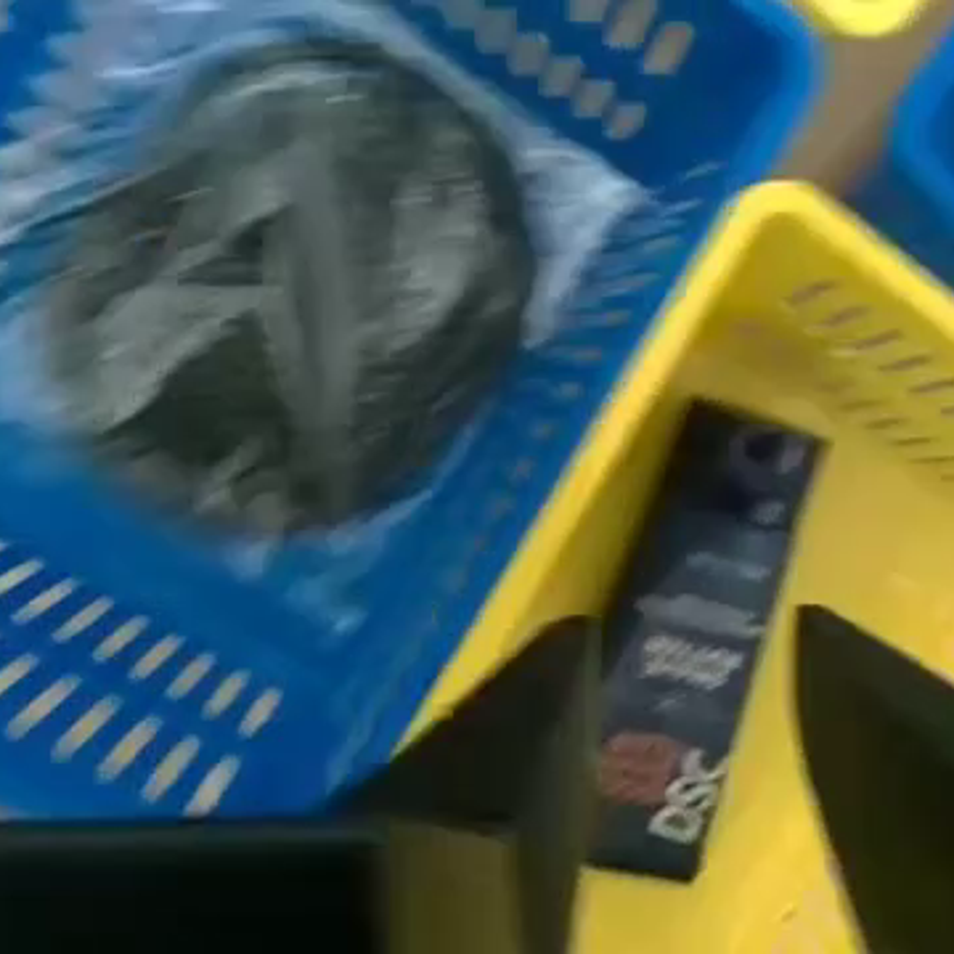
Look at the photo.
Operator: Is the round wrapped toiletry at pixel [284, 279] too wide to fit in the gripper, which opens to 10 cm? True or false?
Robot: False
Operator: Answer down or up: on screen, which way is the round wrapped toiletry at pixel [284, 279] from the dark oblong toiletry at pixel [698, 632]?
Robot: Up
Operator: Taking the dark oblong toiletry at pixel [698, 632] as the fixed target, in which direction, right or left, must the round wrapped toiletry at pixel [284, 279] travel within the frame?
Robot: Right
Operator: Would a finger opening of 4 cm be wide enough for the dark oblong toiletry at pixel [698, 632]? True or false?
Robot: True
